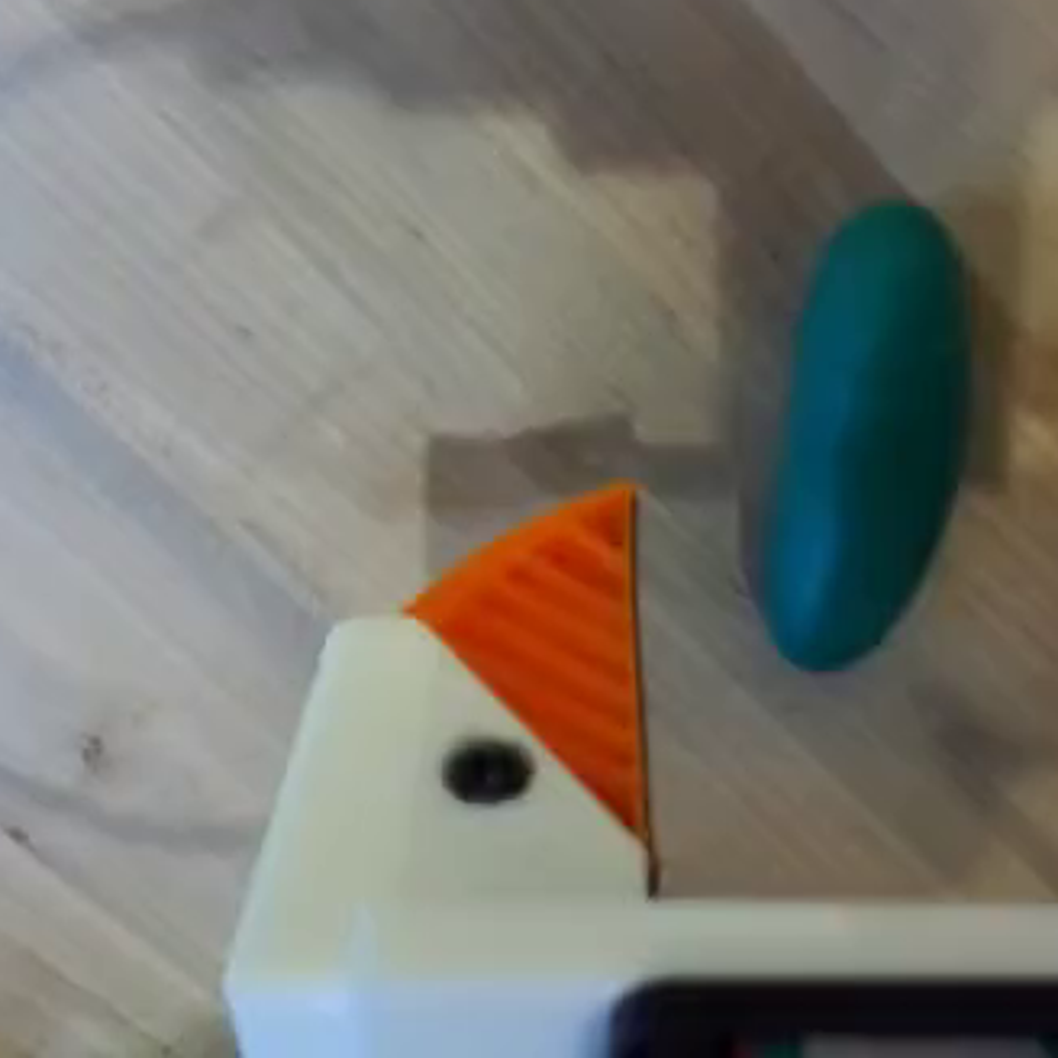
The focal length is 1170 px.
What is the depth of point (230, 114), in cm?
21.3
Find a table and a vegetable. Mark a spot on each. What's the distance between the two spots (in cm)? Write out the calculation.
Table: pixel (104, 382), depth ≈ 22.5 cm
Vegetable: pixel (872, 430), depth ≈ 20.5 cm
Offset in the image plane ≈ 14.3 cm
Depth offset = 22.5 - 20.5 = 2.0 cm
Distance = √(offset in the image plane² + depth offset²) = √(14.3² + 2.0²) = 14.4 cm
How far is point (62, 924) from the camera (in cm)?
25.9
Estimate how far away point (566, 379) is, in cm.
22.9
